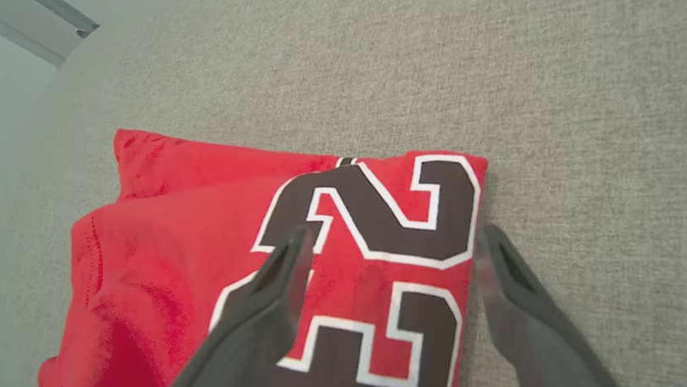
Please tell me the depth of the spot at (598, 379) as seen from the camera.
approx. 6.1 centimetres
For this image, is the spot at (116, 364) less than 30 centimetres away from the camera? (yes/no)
yes
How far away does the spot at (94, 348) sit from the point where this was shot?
approx. 16.7 centimetres
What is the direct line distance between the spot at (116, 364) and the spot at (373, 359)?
approx. 11.2 centimetres
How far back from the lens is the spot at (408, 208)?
approx. 13.0 centimetres
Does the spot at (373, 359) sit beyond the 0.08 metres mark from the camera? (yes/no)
yes
